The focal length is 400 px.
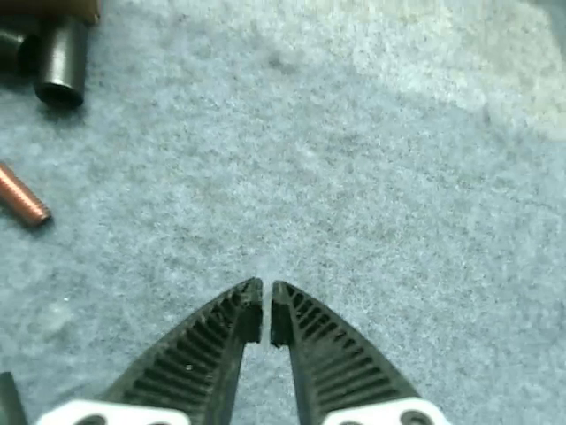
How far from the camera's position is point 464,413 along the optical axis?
0.180 meters

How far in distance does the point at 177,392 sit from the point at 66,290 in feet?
0.307

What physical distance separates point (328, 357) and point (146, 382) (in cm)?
4.0

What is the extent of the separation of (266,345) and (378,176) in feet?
0.328

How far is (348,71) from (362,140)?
4.2cm

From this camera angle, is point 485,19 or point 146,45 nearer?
point 146,45

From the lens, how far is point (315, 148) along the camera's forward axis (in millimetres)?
199

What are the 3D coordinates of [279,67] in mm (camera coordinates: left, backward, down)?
(7, -207, -75)

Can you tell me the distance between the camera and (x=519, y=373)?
7.59 inches

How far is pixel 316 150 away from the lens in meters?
0.199

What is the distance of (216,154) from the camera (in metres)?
0.183

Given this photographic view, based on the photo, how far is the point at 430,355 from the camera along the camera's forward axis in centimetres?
18.3

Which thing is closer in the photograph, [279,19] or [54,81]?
[54,81]

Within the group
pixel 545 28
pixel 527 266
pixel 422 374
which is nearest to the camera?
pixel 422 374

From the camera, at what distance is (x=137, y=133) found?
17.6 cm

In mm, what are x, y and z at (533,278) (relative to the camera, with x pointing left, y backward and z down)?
(-128, -212, 35)

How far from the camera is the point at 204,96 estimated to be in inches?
7.49

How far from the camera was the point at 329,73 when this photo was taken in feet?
0.706

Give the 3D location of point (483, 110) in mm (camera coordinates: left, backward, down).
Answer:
(-114, -240, -61)

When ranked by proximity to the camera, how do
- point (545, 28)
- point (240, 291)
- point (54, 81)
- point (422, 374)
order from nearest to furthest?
1. point (240, 291)
2. point (54, 81)
3. point (422, 374)
4. point (545, 28)

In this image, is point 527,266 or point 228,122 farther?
point 527,266

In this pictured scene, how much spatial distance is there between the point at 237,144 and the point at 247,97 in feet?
0.087

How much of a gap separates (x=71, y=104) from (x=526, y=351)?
0.241 m
